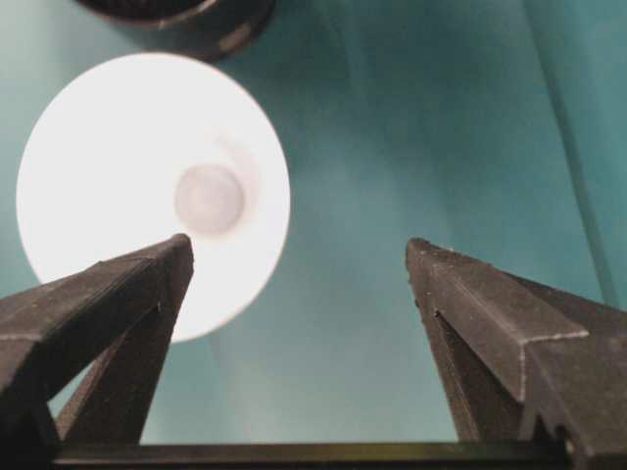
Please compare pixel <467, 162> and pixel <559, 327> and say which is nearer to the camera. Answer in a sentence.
Of pixel <559, 327> and pixel <467, 162>, the one nearer the lens is pixel <559, 327>.
